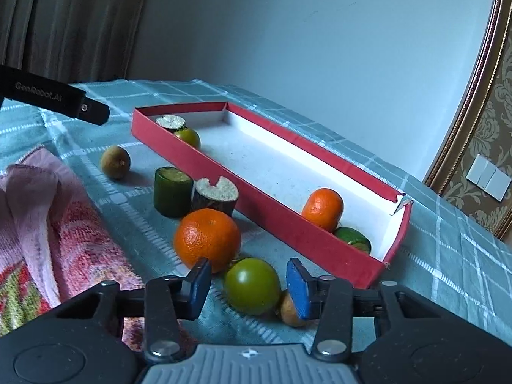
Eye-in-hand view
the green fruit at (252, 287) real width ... 0.03 m.
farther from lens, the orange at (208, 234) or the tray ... The tray.
